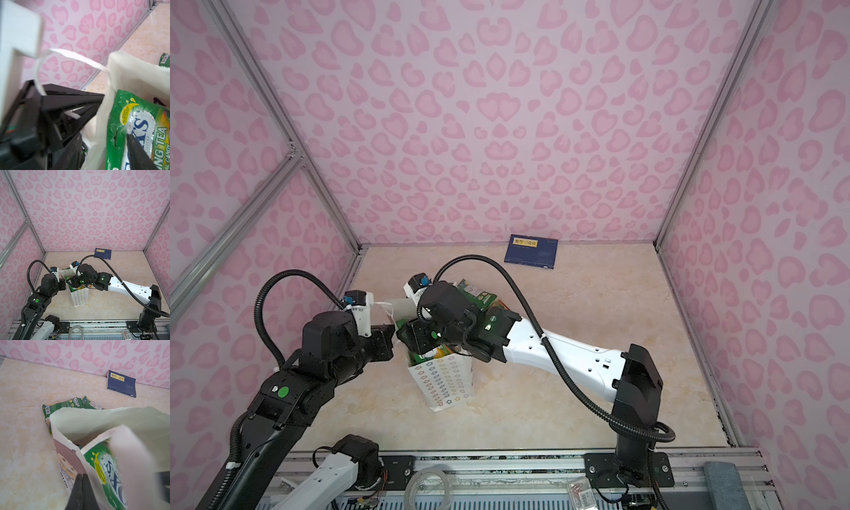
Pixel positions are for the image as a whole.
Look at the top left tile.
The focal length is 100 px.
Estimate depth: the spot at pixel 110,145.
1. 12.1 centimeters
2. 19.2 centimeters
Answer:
1
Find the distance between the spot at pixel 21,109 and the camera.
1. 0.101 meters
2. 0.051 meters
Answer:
1
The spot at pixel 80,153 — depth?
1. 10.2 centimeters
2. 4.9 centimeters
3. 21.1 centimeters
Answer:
1
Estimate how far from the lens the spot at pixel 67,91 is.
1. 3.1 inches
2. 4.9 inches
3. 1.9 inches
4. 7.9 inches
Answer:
2
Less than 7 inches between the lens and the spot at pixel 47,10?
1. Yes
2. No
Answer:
2
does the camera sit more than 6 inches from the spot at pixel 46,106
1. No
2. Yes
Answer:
1
